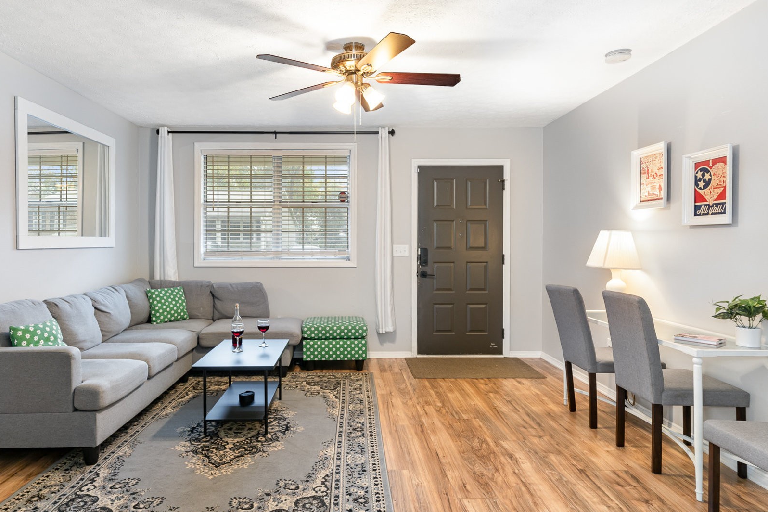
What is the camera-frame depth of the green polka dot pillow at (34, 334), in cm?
288.5
